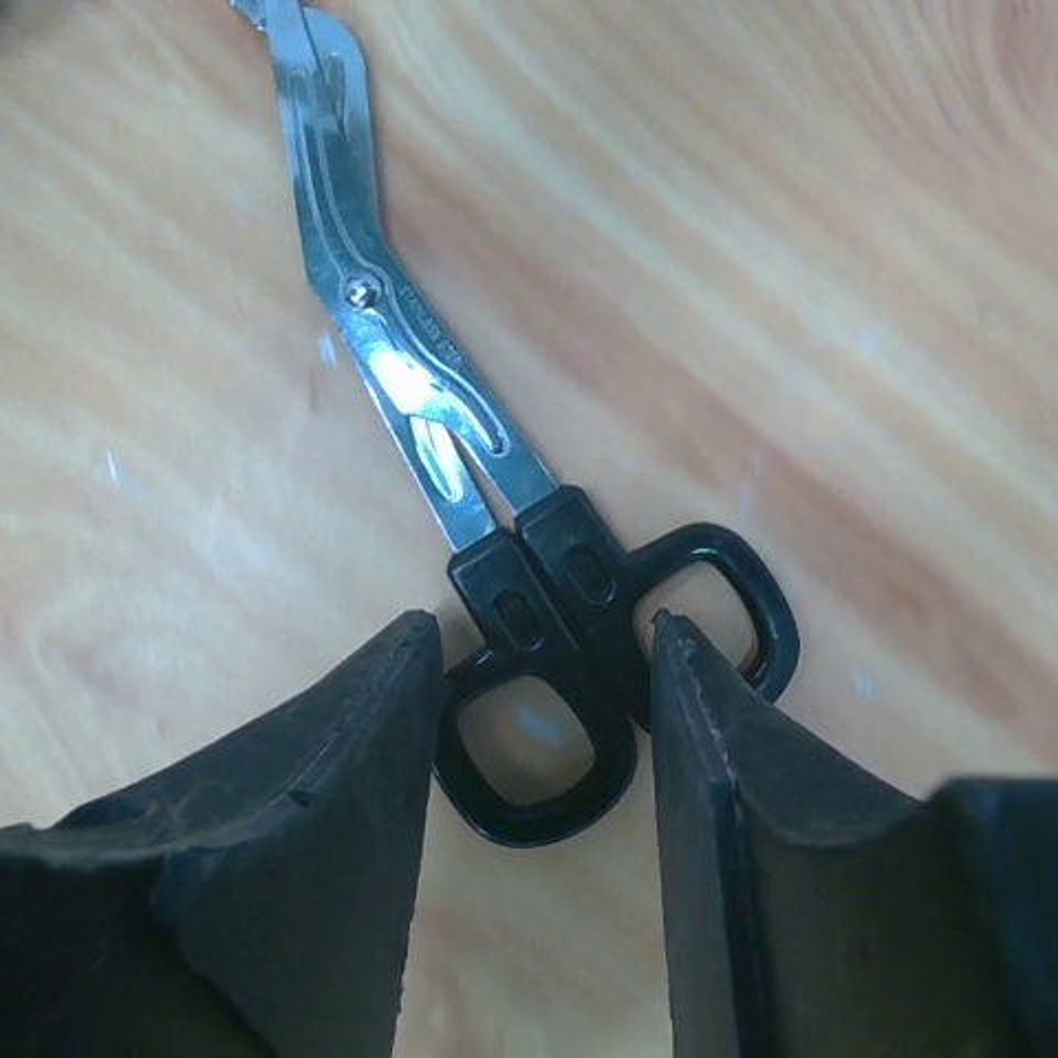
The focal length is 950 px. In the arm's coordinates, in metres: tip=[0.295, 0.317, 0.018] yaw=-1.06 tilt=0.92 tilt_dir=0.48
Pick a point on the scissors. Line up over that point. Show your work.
Scissors: at (552, 585)
Going straight down, the gripper lands at: (534, 637)
Gap right in the image ≈ 0.003 m
Gap up in the image ≈ 0.009 m
Image right, in the arm's axes = (cos(yaw), sin(yaw)) = (cos(-1.06), sin(-1.06)) = (0.489, -0.872)
Image up, in the arm's axes = (-sin(yaw), cos(yaw)) = (0.872, 0.489)
Move = gap right * image right + gap up * image up = 0.003 * (0.489, -0.872) + 0.009 * (0.872, 0.489) = (0.009, 0.002) m
New position = tip + move = (0.295, 0.317) + (0.009, 0.002) = (0.304, 0.319) m
Distance to move = sqrt(0.009^2 + 0.002^2) = 0.009 m
Lined up before moving (within 0.02 m)? 0.009 < 0.02, so yes
